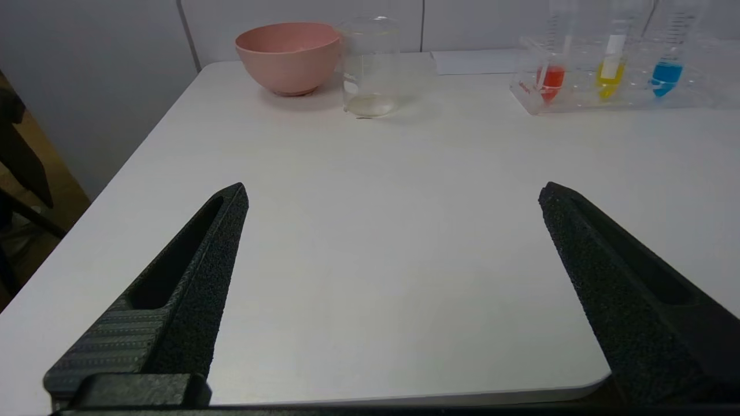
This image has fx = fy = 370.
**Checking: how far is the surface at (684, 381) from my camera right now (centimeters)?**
The surface at (684, 381) has a depth from the camera of 6.4 cm.

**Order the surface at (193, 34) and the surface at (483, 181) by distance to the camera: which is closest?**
Measured from the camera, the closer of the surface at (193, 34) and the surface at (483, 181) is the surface at (483, 181).

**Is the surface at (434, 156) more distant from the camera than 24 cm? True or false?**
True

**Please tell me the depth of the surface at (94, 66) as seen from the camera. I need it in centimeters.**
The camera is separated from the surface at (94, 66) by 69.8 cm.

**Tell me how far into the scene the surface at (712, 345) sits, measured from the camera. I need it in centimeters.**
The distance from the camera to the surface at (712, 345) is 6.4 cm.

